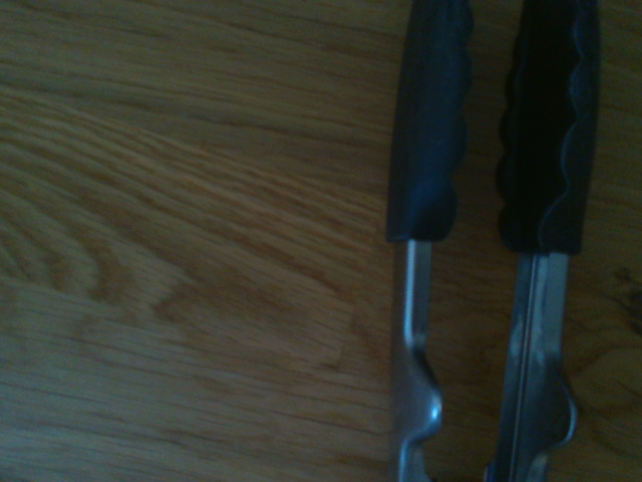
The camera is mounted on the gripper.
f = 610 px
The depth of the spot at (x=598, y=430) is 17.7 centimeters.
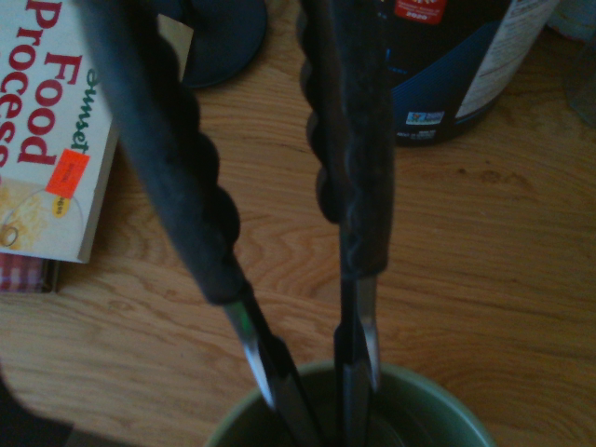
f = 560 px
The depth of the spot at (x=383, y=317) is 35.8 centimeters.
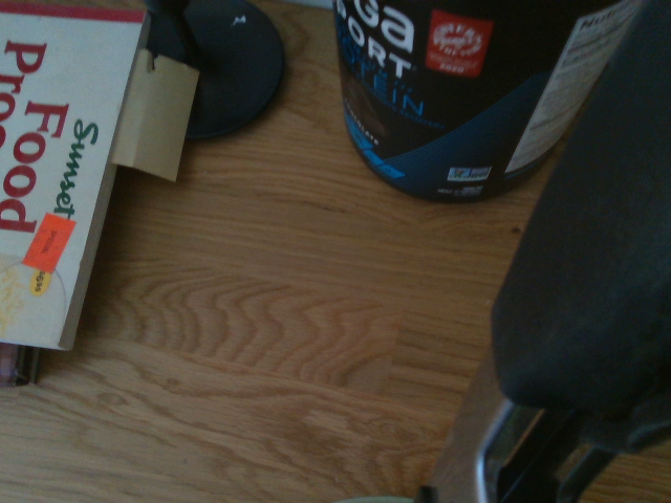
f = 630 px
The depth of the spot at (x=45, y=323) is 32.5 centimeters.
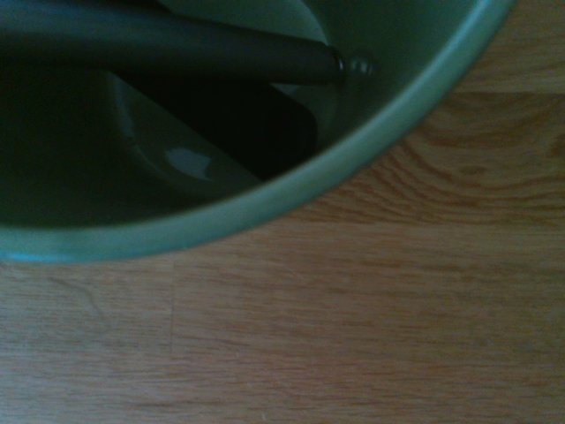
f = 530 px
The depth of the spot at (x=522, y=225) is 20.7 centimeters.
